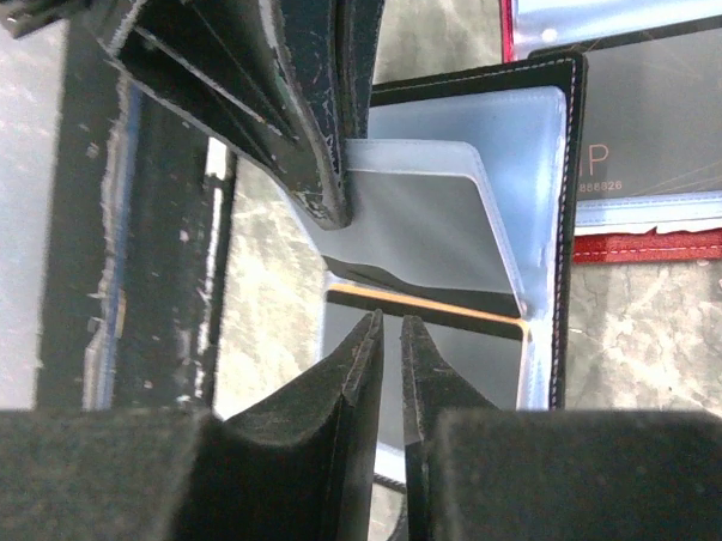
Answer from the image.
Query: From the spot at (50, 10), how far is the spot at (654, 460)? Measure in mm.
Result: 148 millimetres.
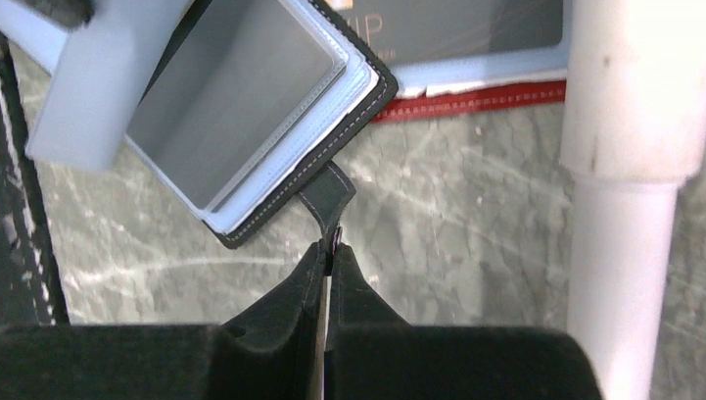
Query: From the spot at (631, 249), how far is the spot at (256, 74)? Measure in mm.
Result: 136 millimetres.
